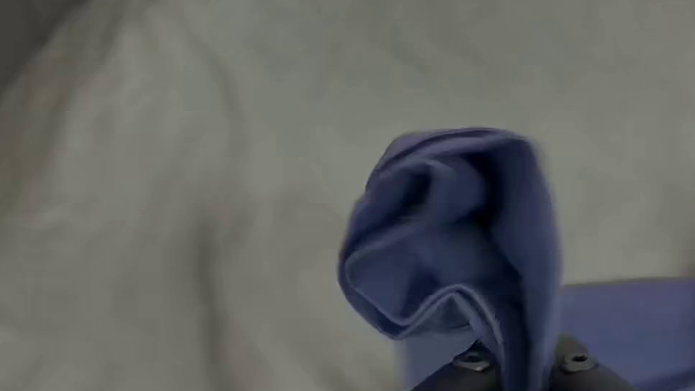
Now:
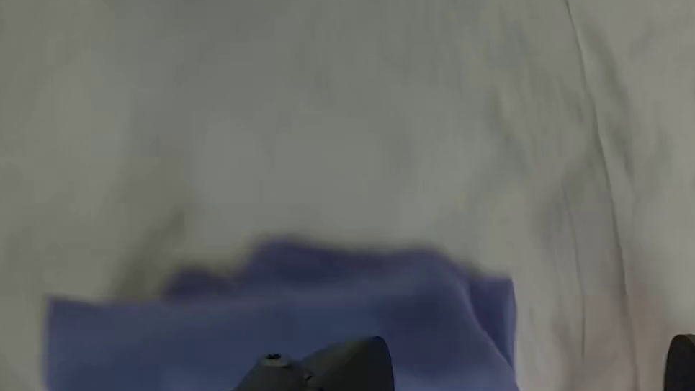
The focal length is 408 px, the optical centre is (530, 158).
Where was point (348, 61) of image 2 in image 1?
[627, 134]
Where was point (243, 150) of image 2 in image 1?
[579, 186]
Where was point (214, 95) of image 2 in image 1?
[548, 148]
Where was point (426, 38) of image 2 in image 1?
[666, 122]
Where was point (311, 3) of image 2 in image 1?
[589, 90]
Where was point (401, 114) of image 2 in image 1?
[665, 171]
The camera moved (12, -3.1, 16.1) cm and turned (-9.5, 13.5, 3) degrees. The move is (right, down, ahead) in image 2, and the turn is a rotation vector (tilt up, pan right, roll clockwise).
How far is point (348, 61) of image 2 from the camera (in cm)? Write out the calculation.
In image 1: (627, 134)
Lens distortion: too large to triangulate
Depth ≈ 25.2 cm
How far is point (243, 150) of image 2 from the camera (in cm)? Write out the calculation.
In image 1: (579, 186)
Lens distortion: too large to triangulate
Depth ≈ 19.4 cm
